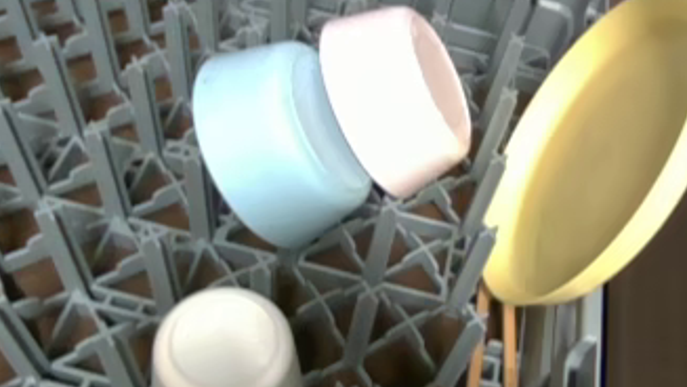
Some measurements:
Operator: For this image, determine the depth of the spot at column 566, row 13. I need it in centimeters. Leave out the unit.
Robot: 53.0
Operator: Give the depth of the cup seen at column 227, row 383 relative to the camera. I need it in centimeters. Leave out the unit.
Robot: 27.8
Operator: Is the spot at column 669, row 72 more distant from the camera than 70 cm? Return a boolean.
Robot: False
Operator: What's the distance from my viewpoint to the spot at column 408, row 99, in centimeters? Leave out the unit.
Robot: 38.3
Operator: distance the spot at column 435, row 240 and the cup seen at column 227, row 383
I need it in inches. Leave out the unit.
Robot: 7.8
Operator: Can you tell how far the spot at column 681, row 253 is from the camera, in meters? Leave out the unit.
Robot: 0.471
